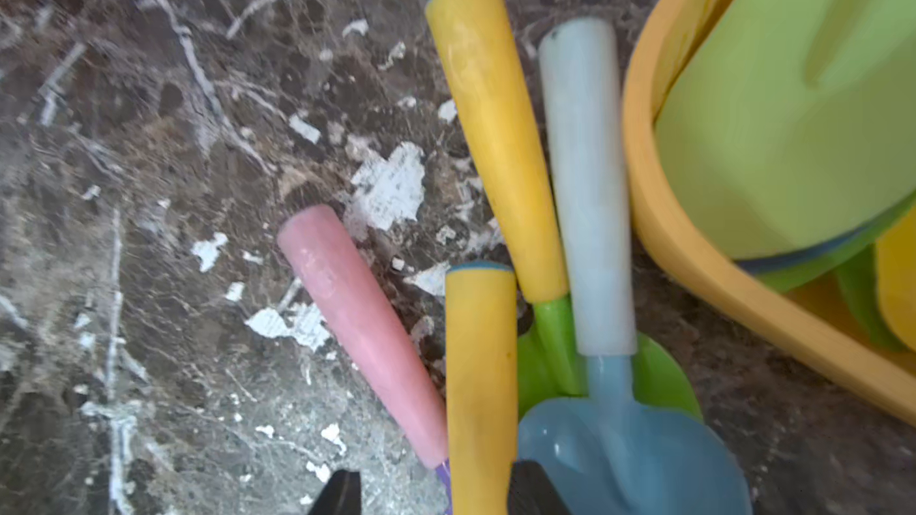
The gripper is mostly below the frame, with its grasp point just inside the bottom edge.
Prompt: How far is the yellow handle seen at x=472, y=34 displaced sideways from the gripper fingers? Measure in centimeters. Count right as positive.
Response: +1.3

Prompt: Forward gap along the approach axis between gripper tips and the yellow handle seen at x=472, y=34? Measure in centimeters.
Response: 8.5

